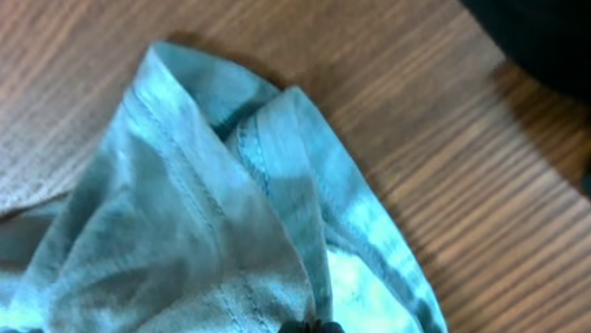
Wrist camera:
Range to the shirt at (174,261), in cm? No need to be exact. Roughly 17 cm from the viewpoint.
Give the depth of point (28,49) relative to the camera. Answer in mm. Somewhere near 161 mm.
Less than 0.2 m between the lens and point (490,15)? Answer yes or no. Yes
